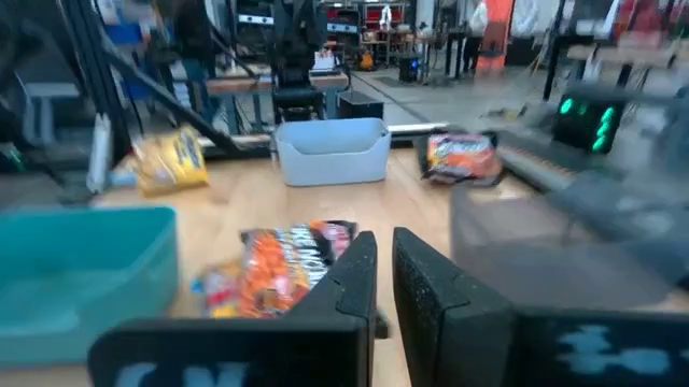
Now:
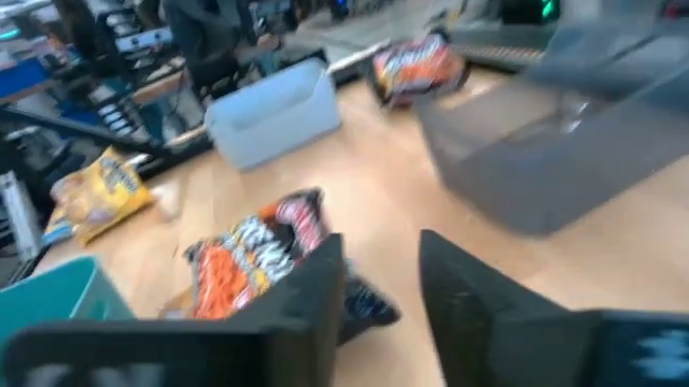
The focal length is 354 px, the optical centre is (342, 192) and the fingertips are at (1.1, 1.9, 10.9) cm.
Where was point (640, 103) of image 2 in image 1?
[625, 252]
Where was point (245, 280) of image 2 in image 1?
[286, 268]
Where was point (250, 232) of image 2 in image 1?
[298, 237]
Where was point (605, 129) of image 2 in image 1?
[590, 260]
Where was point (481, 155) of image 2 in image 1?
[491, 246]
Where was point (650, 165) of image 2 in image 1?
[620, 302]
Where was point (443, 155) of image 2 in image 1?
[459, 235]
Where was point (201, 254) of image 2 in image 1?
[257, 238]
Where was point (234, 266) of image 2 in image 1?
[281, 256]
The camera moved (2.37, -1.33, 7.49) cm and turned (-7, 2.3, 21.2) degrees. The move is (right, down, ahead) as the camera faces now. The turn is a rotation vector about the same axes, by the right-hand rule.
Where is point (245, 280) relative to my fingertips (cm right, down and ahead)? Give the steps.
Same point in image 1: (286, 268)
Lens distortion: small
Corrected for the turn = (286, 268) rotated by (7, -2.3, -21.2) degrees = (296, 242)
Disparity in x = 296 − 245 = 51 px
Pixels from centre = 296 − 342 = -46 px
Depth = (focal length × move right − pixels from centre × move ahead) ÷ disparity = (354 × 2.37 − (-46) × 7.49) ÷ 51 = (838.98 − (-344.54)) ÷ 51 = 1183.52 ÷ 51 = 23.2 cm
Right of the camera = (x − centre x) × depth ÷ focal length = (245 − 342) × 23.2 ÷ 354 = -6.4 cm
Down from the camera = (y − centre y) × depth ÷ focal length = (280 − 192) × 23.2 ÷ 354 = 5.8 cm
From the fingertips = (right, down, depth) − fingertips = (-6.4, 5.8, 23.2) − (1.1, 1.9, 10.9) = (-7.5, 3.9, 12.3) cm
Between the fingers? no
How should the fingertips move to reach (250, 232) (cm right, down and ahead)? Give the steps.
Same point in image 1: (298, 237)
Lens distortion: small
Corrected for the turn = (298, 237) rotated by (7, -2.3, -21.2) degrees = (296, 210)
Disparity in x = 296 − 250 = 46 px
Pixels from centre = 296 − 342 = -46 px
Depth = (focal length × move right − pixels from centre × move ahead) ÷ disparity = (354 × 2.37 − (-46) × 7.49) ÷ 46 = (838.98 − (-344.54)) ÷ 46 = 1183.52 ÷ 46 = 25.7 cm
Right of the camera = (x − centre x) × depth ÷ focal length = (250 − 342) × 25.7 ÷ 354 = -6.7 cm
Down from the camera = (y − centre y) × depth ÷ focal length = (232 − 192) × 25.7 ÷ 354 = 2.9 cm
From the fingertips = (right, down, depth) − fingertips = (-6.7, 2.9, 25.7) − (1.1, 1.9, 10.9) = (-7.8, 1.0, 14.8) cm
Between the fingers? no
